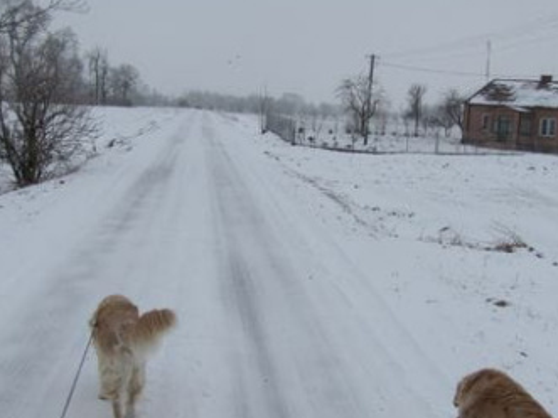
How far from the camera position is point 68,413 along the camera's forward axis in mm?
5585

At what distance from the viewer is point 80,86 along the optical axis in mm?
25350

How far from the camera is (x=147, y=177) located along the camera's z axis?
828 inches

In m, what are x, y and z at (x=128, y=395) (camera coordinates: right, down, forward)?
(-1.39, 1.73, 5.50)

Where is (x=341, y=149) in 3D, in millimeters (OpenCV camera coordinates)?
(4783, -4477, 46233)

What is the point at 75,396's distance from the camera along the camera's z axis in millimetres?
5899

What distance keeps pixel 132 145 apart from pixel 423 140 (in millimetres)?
39662

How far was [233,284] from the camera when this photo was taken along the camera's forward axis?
973cm

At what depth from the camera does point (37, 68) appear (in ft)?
67.9

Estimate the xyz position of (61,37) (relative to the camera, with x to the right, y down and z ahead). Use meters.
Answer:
(-8.78, -6.84, 25.57)

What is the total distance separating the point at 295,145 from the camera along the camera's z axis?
46.4m

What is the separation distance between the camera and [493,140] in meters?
58.0

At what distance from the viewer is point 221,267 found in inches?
417
